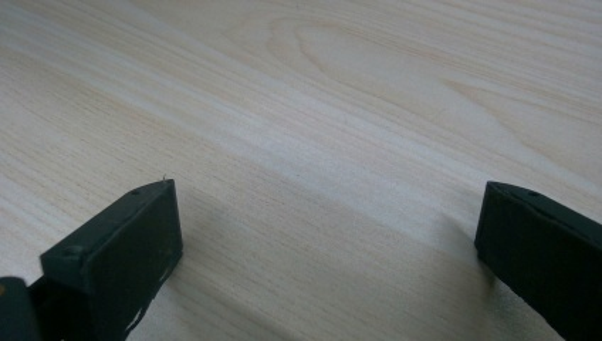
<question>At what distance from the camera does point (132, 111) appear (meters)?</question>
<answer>Roughly 0.121 m.</answer>
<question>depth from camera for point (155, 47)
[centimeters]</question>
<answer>13.7 cm or so.</answer>
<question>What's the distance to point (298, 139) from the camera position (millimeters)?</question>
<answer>Maybe 115 mm.</answer>
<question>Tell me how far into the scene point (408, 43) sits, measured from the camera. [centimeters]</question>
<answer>Depth: 13.7 cm.</answer>
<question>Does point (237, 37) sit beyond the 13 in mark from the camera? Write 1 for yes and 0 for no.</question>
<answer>0</answer>
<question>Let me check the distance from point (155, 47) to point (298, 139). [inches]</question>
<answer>The distance is about 3.2 in.</answer>
